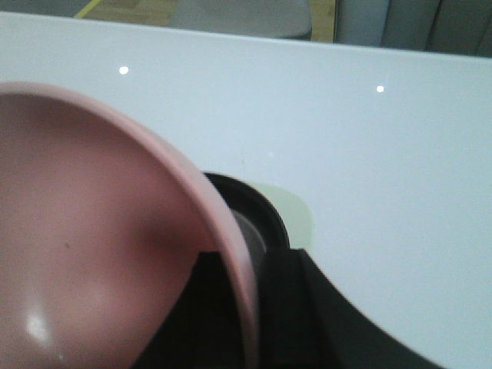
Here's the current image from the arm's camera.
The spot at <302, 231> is 2.3 inches above the table.
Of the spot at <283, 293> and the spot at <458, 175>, the spot at <458, 175> is lower.
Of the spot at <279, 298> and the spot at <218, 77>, the spot at <279, 298> is higher.
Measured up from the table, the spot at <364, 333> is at 10.1 inches.
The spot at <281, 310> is 9.7 inches above the table.
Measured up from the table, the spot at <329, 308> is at 9.9 inches.
